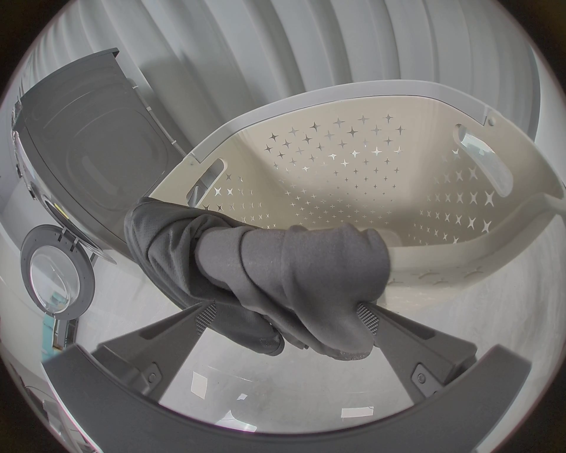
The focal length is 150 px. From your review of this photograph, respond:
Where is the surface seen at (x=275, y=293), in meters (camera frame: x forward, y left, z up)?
(0.084, 0.005, -0.039)

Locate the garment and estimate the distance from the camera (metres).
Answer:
(294,272), 0.074 metres

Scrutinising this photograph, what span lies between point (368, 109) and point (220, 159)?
0.27 meters

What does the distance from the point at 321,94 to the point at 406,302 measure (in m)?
0.32

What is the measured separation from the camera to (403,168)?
0.743ft

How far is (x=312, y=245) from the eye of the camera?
76 millimetres

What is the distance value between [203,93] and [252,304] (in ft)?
2.40

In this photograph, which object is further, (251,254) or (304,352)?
(304,352)

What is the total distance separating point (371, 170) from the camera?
0.855ft

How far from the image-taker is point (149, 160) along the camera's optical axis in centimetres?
34.9

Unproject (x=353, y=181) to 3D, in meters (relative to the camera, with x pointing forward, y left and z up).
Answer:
(0.295, -0.145, 0.093)

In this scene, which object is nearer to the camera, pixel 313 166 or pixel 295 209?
pixel 313 166

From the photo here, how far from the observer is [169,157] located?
42.1cm

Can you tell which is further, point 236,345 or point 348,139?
point 236,345

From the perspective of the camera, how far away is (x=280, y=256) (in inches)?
3.04

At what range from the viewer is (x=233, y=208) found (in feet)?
0.94

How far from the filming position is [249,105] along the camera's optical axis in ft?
1.70

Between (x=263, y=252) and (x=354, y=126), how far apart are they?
0.25 m
